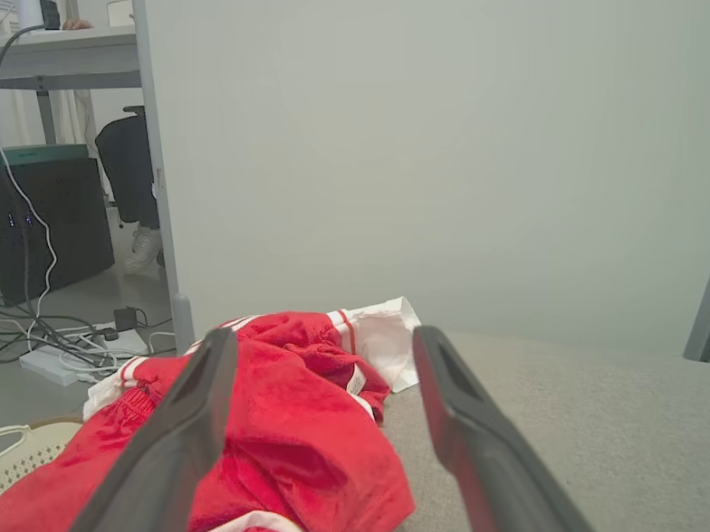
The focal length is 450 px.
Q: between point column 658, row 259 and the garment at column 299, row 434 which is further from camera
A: point column 658, row 259
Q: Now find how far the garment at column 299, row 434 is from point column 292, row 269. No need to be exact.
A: 65 cm
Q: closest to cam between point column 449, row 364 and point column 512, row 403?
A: point column 449, row 364
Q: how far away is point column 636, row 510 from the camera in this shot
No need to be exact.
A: 27 cm
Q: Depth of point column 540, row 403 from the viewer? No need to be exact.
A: 38 cm
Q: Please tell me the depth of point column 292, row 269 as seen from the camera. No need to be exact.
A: 88 cm
